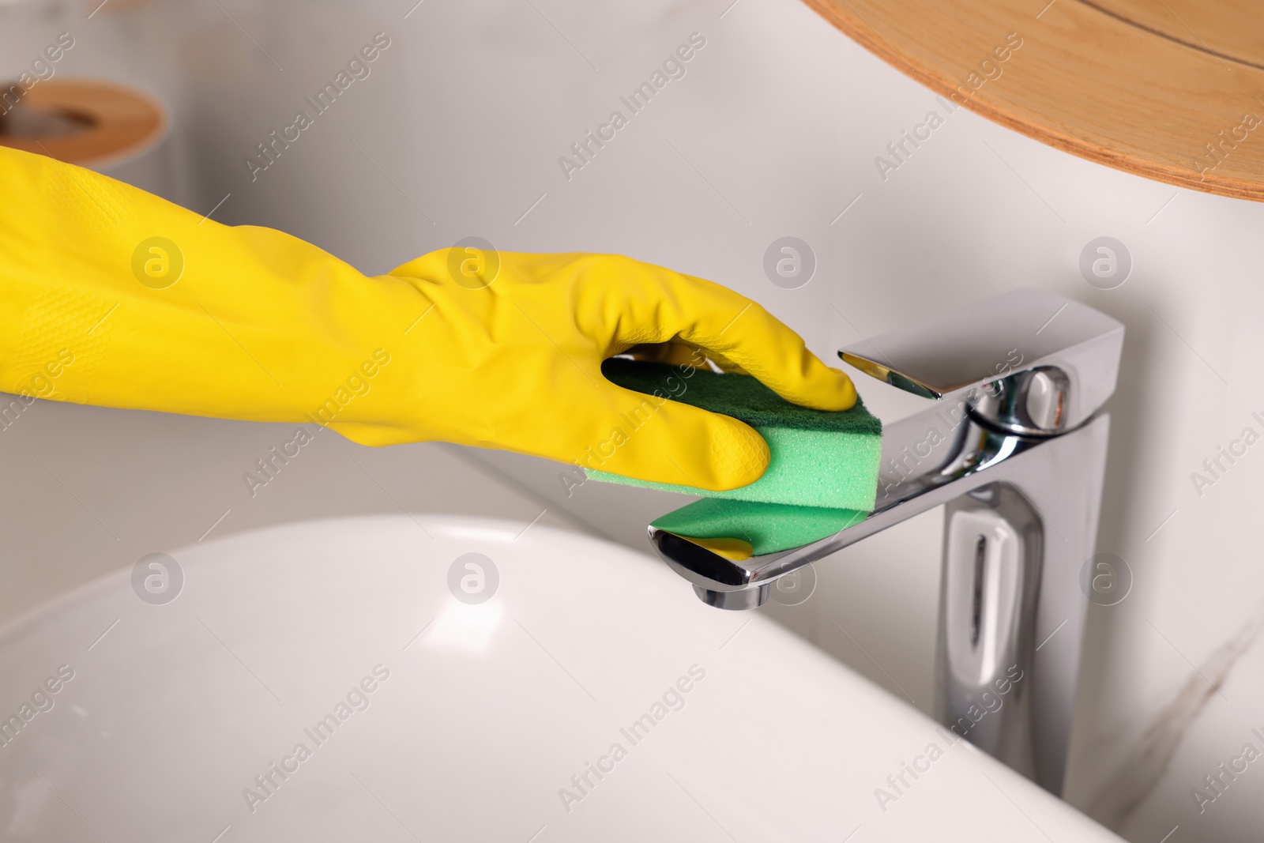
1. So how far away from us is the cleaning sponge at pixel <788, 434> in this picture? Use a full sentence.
From the look of it, the cleaning sponge at pixel <788, 434> is 52.5 cm from the camera.
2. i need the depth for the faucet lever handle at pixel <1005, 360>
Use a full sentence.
From the viewpoint of this photo, the faucet lever handle at pixel <1005, 360> is 51.3 cm away.
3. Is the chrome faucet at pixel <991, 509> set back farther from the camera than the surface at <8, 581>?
nope
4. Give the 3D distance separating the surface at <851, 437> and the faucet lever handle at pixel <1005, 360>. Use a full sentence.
From the surface at <851, 437> to the faucet lever handle at pixel <1005, 360> it is 5.3 cm.
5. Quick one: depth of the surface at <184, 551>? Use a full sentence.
The distance from the camera to the surface at <184, 551> is 75.8 cm.
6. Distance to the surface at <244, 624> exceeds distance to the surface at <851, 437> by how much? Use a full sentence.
From the viewpoint, the surface at <244, 624> is farther than the surface at <851, 437> by approximately 24.5 cm.
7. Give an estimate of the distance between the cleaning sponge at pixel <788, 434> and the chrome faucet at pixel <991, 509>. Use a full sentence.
A straight line from the cleaning sponge at pixel <788, 434> to the chrome faucet at pixel <991, 509> would be 8.1 cm long.
